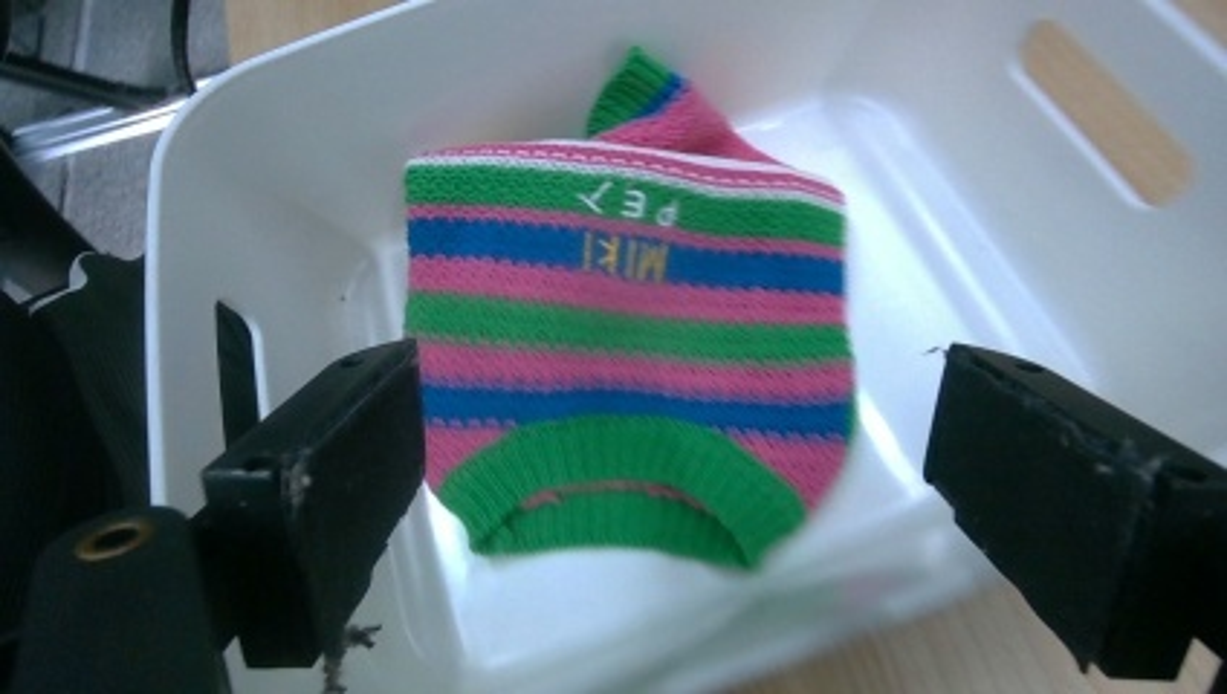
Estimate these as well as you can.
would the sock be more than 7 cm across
yep
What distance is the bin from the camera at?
The depth is 21.4 cm.
